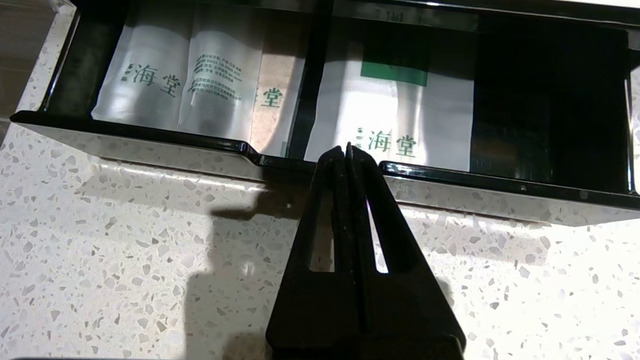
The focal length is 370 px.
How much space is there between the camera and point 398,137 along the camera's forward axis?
0.499ft

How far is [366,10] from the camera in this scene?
12.4 centimetres

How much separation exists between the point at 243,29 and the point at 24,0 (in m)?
0.14

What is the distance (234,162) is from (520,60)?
125 mm

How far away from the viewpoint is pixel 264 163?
0.12m

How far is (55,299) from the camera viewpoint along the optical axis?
163mm

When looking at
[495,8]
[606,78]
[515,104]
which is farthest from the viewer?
[515,104]

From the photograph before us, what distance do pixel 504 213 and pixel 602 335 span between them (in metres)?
0.07

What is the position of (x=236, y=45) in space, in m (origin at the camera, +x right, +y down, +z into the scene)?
(-0.037, -0.059, 0.159)

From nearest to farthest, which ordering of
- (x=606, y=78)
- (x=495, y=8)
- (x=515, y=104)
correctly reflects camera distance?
(x=495, y=8) < (x=606, y=78) < (x=515, y=104)

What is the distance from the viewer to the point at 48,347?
6.22 inches

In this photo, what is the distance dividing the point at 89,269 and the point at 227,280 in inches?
2.57

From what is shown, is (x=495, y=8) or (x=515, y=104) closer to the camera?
(x=495, y=8)

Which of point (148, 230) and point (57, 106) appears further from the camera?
point (148, 230)

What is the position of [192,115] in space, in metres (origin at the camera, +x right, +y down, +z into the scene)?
(-0.053, -0.027, 0.150)

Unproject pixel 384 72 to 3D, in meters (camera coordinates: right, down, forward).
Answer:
(0.028, -0.047, 0.158)

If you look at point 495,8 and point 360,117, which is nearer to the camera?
point 495,8

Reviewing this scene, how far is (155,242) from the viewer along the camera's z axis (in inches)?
6.60

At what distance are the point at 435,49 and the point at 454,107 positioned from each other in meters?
0.03

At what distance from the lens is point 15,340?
15.9 centimetres

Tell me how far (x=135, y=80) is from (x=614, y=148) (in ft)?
0.62

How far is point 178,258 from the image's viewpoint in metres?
0.17

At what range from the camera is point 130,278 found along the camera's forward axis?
6.46 inches
